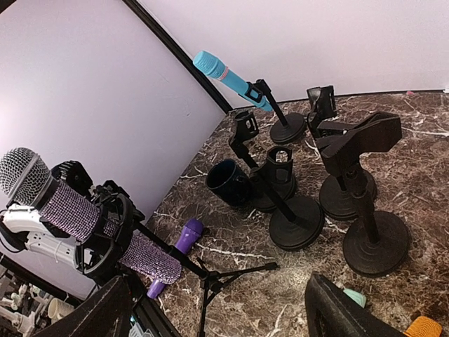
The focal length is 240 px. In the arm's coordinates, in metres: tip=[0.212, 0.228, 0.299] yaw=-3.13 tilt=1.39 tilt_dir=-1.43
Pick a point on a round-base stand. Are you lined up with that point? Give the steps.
Round-base stand: at (372, 260)
Spot straight below the gripper: below the image
Offset right in the image ~ 0.073 m
Offset up in the image ~ 0.099 m
Image right, in the arm's axes = (cos(yaw), sin(yaw)) = (cos(-3.13), sin(-3.13)) = (-1.000, -0.012)
Image up, in the arm's axes = (-sin(yaw), cos(yaw)) = (0.012, -1.000)
Move = offset right * image right + offset up * image up = 0.073 * (-1.000, -0.012) + 0.099 * (0.012, -1.000) = (-0.072, -0.100) m
Goal = tip + move = (0.212, 0.228) + (-0.072, -0.100) = (0.140, 0.128) m
Length of the move = sqrt((-0.072)**2 + (-0.100)**2) = 0.123 m
Lined up (within 0.02 m)? 0.123 >= 0.02, so no
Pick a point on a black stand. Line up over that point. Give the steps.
Black stand: at (376, 242)
Spot straight below the gripper: below the image
Offset right in the image ~ 0.089 m
Offset up in the image ~ 0.121 m
Image right, in the arm's axes = (cos(yaw), sin(yaw)) = (cos(-3.13), sin(-3.13)) = (-1.000, -0.012)
Image up, in the arm's axes = (-sin(yaw), cos(yaw)) = (0.012, -1.000)
Move = offset right * image right + offset up * image up = 0.089 * (-1.000, -0.012) + 0.121 * (0.012, -1.000) = (-0.088, -0.122) m
Goal = tip + move = (0.212, 0.228) + (-0.088, -0.122) = (0.124, 0.106) m
Length of the move = sqrt((-0.088)**2 + (-0.122)**2) = 0.150 m
Already lined up (within 0.02 m)? 0.150 >= 0.02, so no
